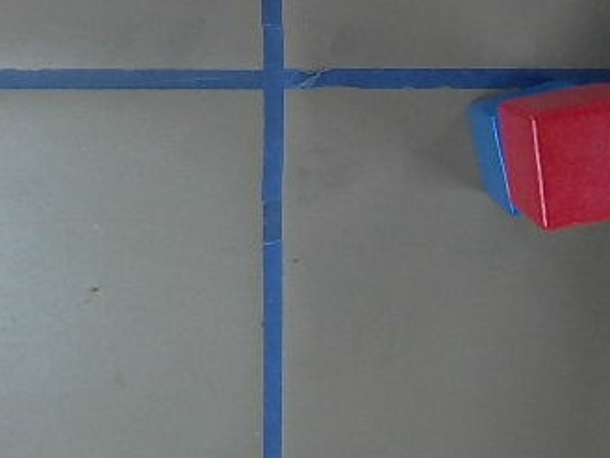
Not the pixel distance, the real one: how far is the point at [466, 343] from the point at [475, 284] (centimeters)?
=> 3.4
Compute the depth of the point at [214, 277] in camera coordinates. (in centimeters)
=> 45.3
Answer this for the image: the point at [601, 88] closer to the camera than the point at [570, 375]?
=> yes
